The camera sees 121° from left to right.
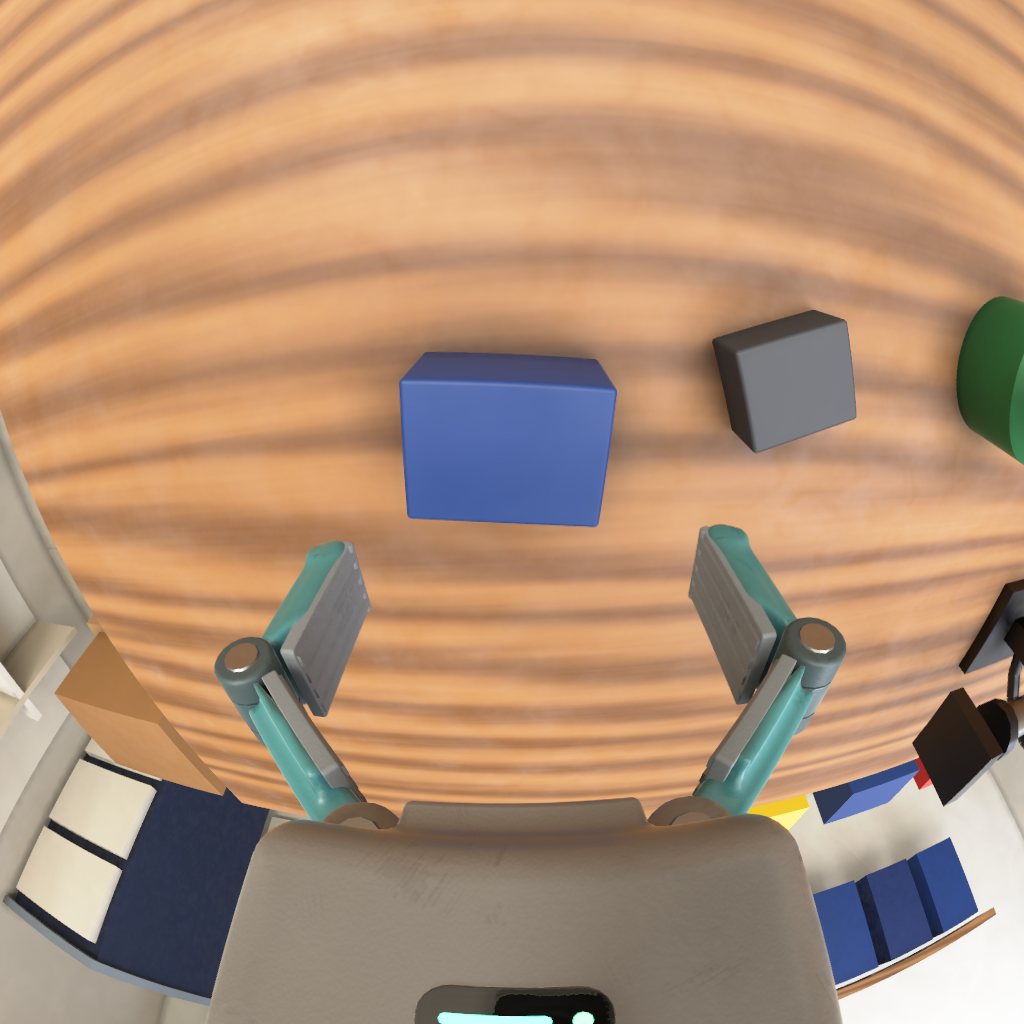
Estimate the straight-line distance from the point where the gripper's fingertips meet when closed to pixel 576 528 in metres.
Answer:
0.127

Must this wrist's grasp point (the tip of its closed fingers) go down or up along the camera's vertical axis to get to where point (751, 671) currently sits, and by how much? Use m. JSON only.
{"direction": "down", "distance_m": 0.019}

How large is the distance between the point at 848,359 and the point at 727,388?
0.061m

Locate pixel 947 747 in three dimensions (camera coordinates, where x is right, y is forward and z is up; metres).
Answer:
(0.324, 0.226, -0.175)

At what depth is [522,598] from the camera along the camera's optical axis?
28.4 cm

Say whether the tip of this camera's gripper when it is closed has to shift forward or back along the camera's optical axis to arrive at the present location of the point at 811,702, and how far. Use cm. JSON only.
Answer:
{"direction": "back", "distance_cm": 5.1}

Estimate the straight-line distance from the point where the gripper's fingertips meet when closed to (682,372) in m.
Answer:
0.136

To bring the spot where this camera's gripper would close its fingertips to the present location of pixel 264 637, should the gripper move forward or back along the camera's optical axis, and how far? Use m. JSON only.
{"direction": "back", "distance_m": 0.037}

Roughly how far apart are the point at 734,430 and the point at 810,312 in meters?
0.072

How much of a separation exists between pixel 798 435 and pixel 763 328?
0.052 m

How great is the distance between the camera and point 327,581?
0.115 m

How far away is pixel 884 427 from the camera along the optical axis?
21.9 cm

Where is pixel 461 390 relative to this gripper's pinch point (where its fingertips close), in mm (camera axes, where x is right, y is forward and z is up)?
(-22, 34, 60)

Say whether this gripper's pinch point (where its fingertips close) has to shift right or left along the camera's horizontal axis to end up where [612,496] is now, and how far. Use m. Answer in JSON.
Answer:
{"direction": "right", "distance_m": 0.048}

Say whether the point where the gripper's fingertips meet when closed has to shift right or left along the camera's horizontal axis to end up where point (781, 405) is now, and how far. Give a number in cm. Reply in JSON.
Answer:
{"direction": "right", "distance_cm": 11.5}

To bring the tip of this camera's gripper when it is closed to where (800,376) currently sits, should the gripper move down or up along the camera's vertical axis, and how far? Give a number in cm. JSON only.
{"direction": "up", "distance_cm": 7.5}

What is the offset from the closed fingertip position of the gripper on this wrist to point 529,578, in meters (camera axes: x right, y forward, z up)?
(0.006, 0.141, -0.022)

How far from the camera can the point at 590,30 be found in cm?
13.1

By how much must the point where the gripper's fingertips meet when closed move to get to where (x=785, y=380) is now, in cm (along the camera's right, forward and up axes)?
(11.4, 4.6, 7.3)

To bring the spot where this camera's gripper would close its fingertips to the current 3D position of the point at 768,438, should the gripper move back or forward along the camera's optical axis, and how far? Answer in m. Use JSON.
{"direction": "forward", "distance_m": 0.061}
